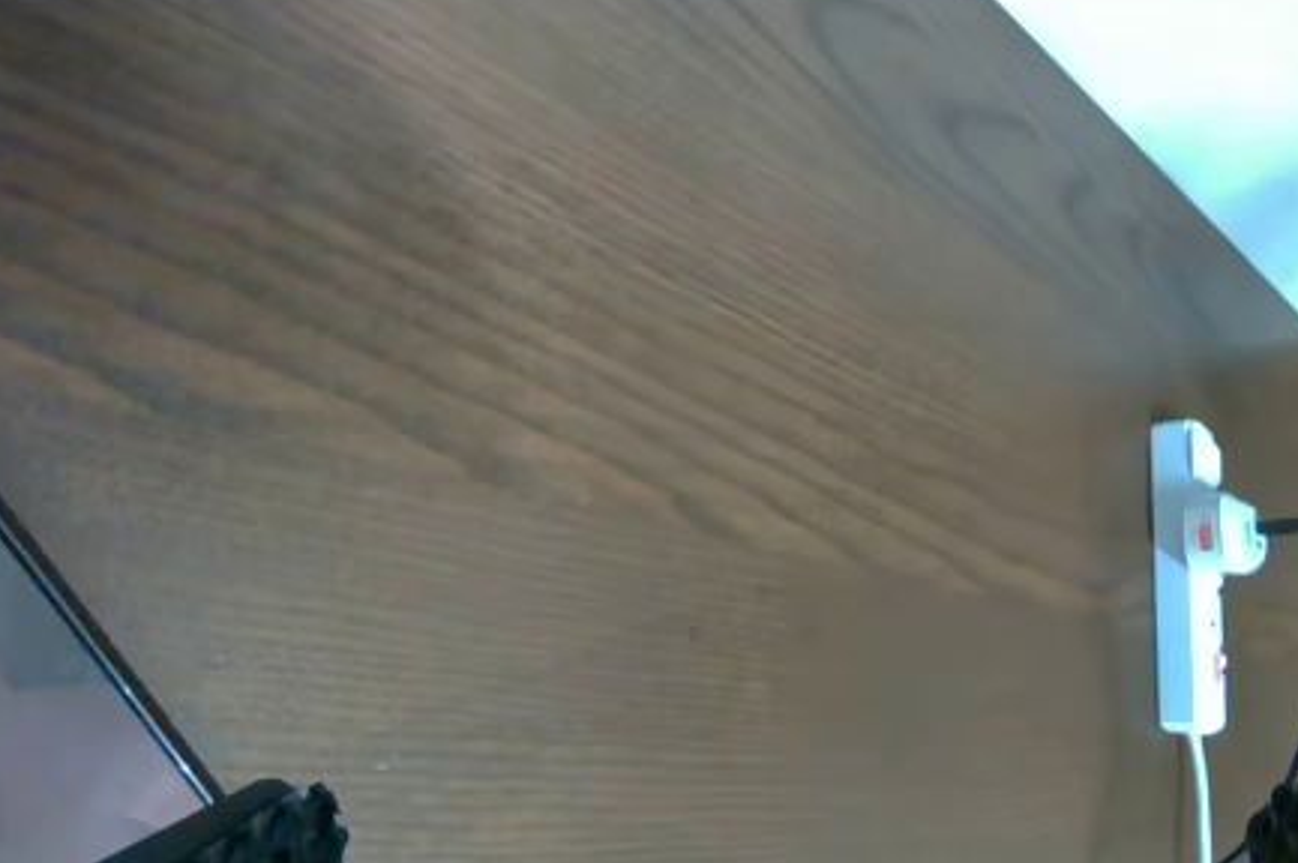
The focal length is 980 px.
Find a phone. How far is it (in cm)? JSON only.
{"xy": [10, 759], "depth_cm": 19.6}
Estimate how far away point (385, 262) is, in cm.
27.7
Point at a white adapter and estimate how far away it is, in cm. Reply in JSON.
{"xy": [1209, 543], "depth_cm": 60.2}
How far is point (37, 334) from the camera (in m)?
0.215
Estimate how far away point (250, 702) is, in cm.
23.8
